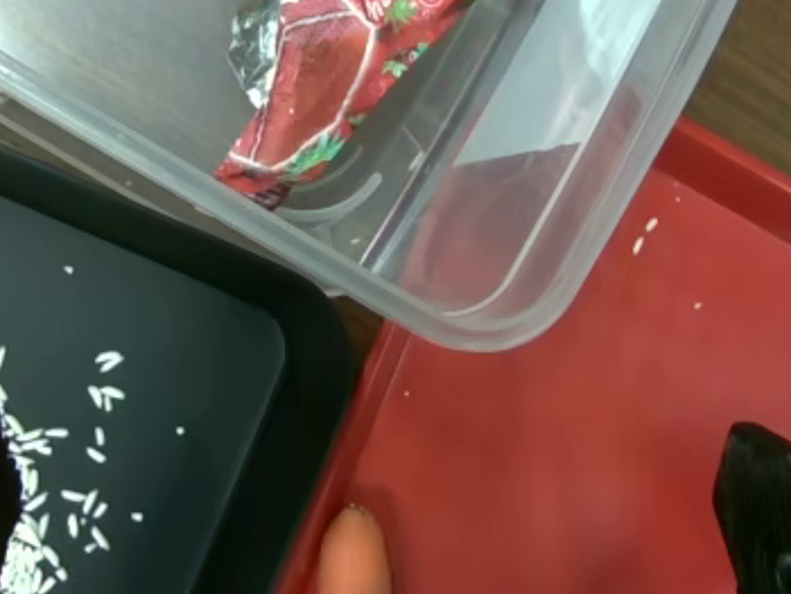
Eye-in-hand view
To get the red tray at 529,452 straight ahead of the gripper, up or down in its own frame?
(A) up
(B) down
B
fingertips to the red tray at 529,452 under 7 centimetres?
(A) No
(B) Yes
A
